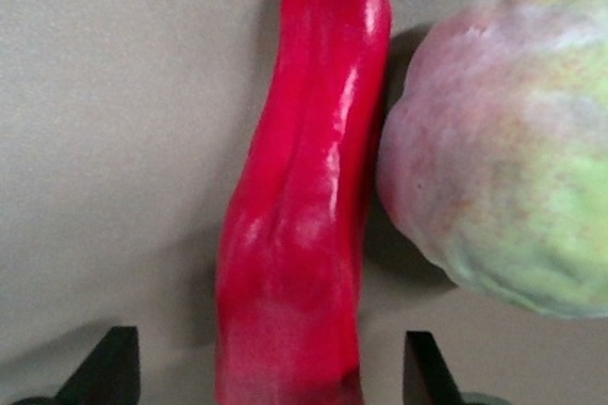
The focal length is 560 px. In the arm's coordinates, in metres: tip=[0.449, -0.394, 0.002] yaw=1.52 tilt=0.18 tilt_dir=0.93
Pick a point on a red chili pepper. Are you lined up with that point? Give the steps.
Red chili pepper: pixel (305, 198)
Going straight down, the gripper lands at: (271, 372)
Offset right in the image ≈ 0.007 m
Offset up in the image ≈ 0.059 m
Image right, in the arm's axes = (cos(yaw), sin(yaw)) = (cos(1.52), sin(1.52)) = (0.051, 0.999)
Image up, in the arm's axes = (-sin(yaw), cos(yaw)) = (-0.999, 0.051)
Move = offset right · image right + offset up · image up = 0.007 · (0.051, 0.999) + 0.059 · (-0.999, 0.051) = (-0.059, 0.010) m
New position = tip + move = (0.449, -0.394) + (-0.059, 0.010) = (0.390, -0.384) m
Distance to move = √((-0.059)² + 0.010²) = 0.060 m
Lined up (within 0.02 m)? 0.060 ≥ 0.02, so no
